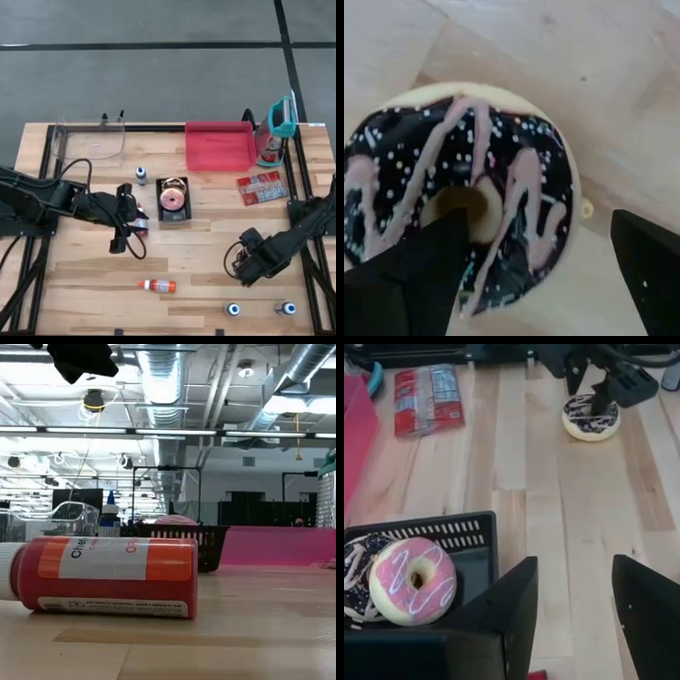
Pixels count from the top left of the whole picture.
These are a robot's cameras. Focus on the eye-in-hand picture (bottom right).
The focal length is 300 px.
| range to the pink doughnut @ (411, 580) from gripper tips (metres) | 0.217 |
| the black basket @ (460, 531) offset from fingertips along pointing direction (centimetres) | 20.0 |
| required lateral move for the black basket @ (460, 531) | left |
